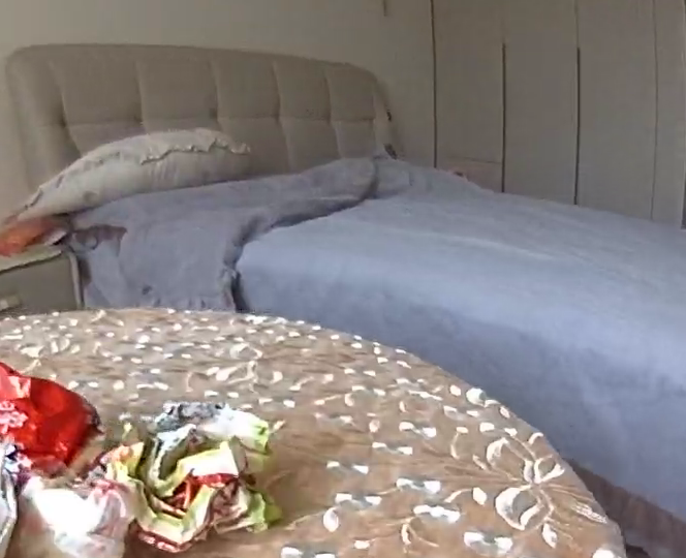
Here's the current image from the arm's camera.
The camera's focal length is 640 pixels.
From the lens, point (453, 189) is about 260.4 centimeters away.
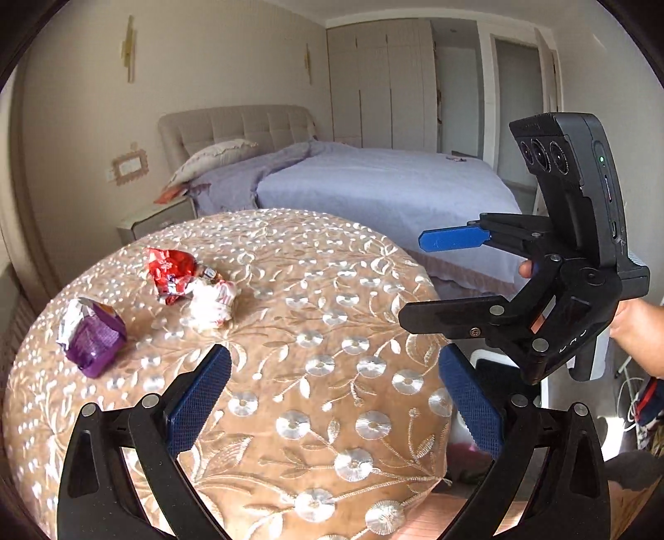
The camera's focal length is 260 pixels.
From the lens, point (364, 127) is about 311.0 centimeters away.
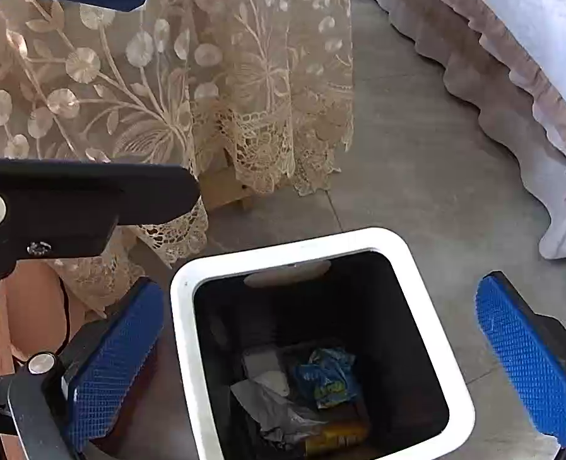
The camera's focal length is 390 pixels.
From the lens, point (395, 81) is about 91.7 centimeters away.
